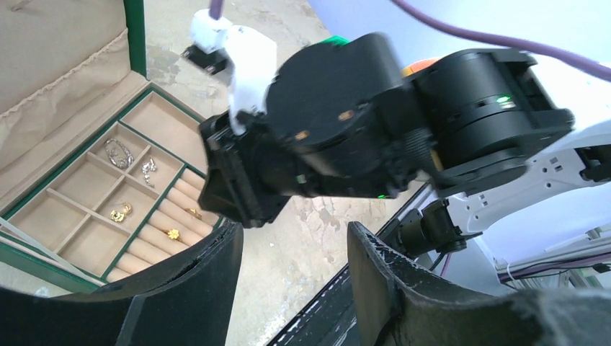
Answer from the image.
Determine whether the box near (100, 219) is within 100 mm of the end-effector fingertips.
Answer: no
